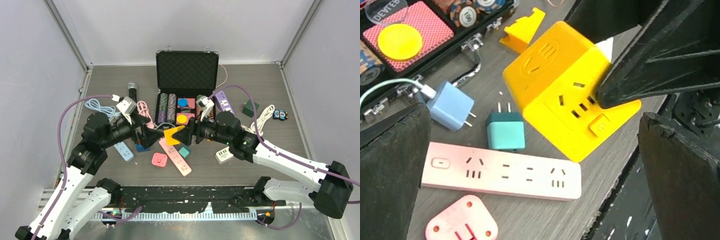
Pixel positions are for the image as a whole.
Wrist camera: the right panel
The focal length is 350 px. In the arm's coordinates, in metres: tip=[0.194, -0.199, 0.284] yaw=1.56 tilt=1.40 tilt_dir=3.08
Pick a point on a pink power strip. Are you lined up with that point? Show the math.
Pink power strip: pixel (503, 170)
Where the gripper would land, going straight down: (457, 207)
Error right in the image ≈ 0.044 m
Error up in the image ≈ 0.039 m
Image right, in the arm's axes = (cos(yaw), sin(yaw)) = (cos(1.56), sin(1.56)) = (0.011, 1.000)
Image up, in the arm's axes = (-sin(yaw), cos(yaw)) = (-1.000, 0.011)
Move = error right * image right + error up * image up = 0.044 * (0.011, 1.000) + 0.039 * (-1.000, 0.011) = (-0.039, 0.044) m
New position = tip + move = (0.194, -0.199) + (-0.039, 0.044) = (0.155, -0.155) m
Distance to move = sqrt((-0.039)^2 + 0.044^2) = 0.059 m
Lined up (within 0.02 m)? 0.059 >= 0.02, so no
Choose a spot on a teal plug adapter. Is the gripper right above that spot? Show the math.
Teal plug adapter: pixel (505, 130)
Where the gripper would land, going straight down: (457, 207)
Error right in the image ≈ 0.044 m
Error up in the image ≈ 0.086 m
Image right, in the arm's axes = (cos(yaw), sin(yaw)) = (cos(1.56), sin(1.56)) = (0.011, 1.000)
Image up, in the arm's axes = (-sin(yaw), cos(yaw)) = (-1.000, 0.011)
Move = error right * image right + error up * image up = 0.044 * (0.011, 1.000) + 0.086 * (-1.000, 0.011) = (-0.086, 0.045) m
New position = tip + move = (0.194, -0.199) + (-0.086, 0.045) = (0.108, -0.154) m
Distance to move = sqrt((-0.086)^2 + 0.045^2) = 0.097 m
Lined up (within 0.02 m)? 0.097 >= 0.02, so no
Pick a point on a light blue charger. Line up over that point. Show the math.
Light blue charger: pixel (450, 106)
Where the gripper would land, going straight down: (457, 207)
Error right in the image ≈ -0.023 m
Error up in the image ≈ 0.104 m
Image right, in the arm's axes = (cos(yaw), sin(yaw)) = (cos(1.56), sin(1.56)) = (0.011, 1.000)
Image up, in the arm's axes = (-sin(yaw), cos(yaw)) = (-1.000, 0.011)
Move = error right * image right + error up * image up = -0.023 * (0.011, 1.000) + 0.104 * (-1.000, 0.011) = (-0.104, -0.022) m
New position = tip + move = (0.194, -0.199) + (-0.104, -0.022) = (0.090, -0.221) m
Distance to move = sqrt((-0.104)^2 + (-0.022)^2) = 0.106 m
Lined up already (within 0.02 m)? 0.106 >= 0.02, so no
